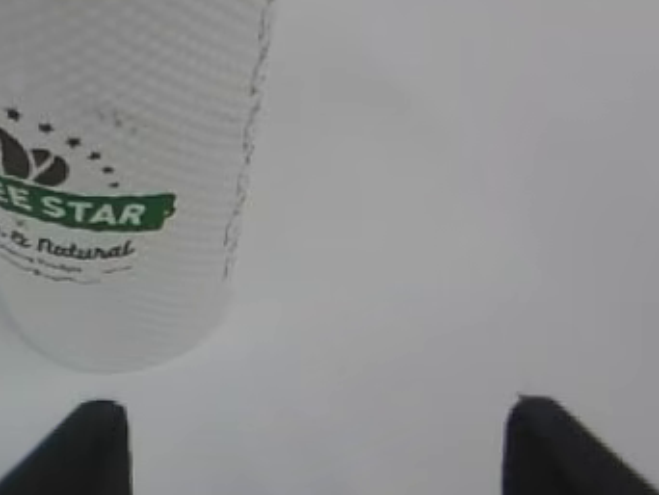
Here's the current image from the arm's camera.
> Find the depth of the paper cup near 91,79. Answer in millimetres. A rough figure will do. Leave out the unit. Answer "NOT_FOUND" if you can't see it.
156
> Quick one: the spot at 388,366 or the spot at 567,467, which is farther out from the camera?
spot at 388,366
